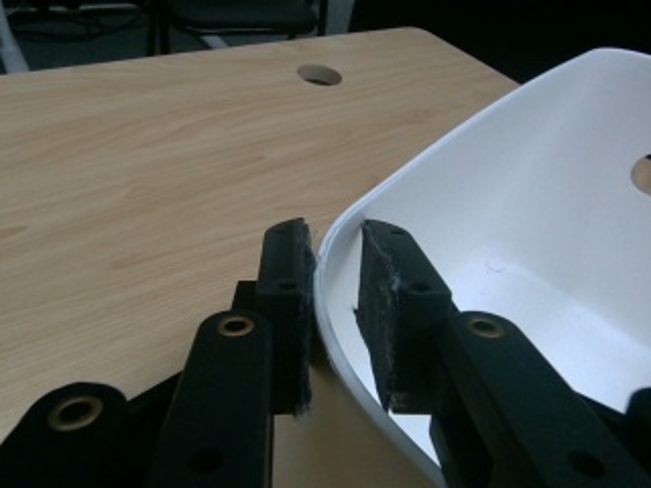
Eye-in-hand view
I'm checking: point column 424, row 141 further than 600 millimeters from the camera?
No.
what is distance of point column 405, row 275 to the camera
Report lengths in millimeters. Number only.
82
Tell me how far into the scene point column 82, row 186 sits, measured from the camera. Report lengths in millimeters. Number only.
291
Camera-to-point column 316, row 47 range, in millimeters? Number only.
532
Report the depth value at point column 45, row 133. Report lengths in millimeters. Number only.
321
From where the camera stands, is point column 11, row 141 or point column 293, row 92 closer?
point column 11, row 141
